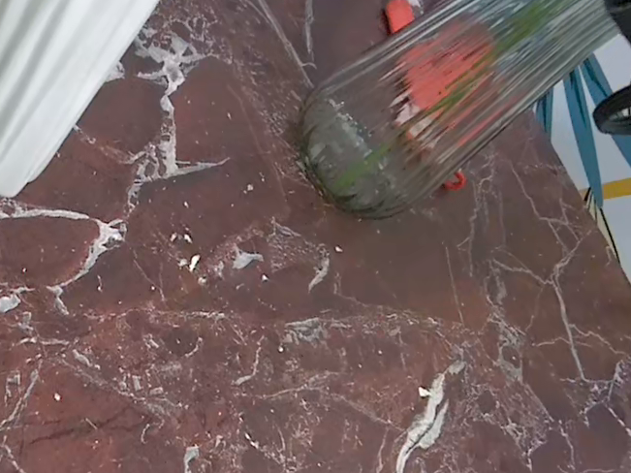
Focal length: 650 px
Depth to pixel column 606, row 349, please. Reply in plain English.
The photo places pixel column 606, row 349 at a depth of 65.9cm.
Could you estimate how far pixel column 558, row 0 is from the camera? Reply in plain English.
The photo places pixel column 558, row 0 at a depth of 39.5cm.
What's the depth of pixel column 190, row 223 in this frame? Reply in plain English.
From the lens, pixel column 190, row 223 is about 38.5cm away.
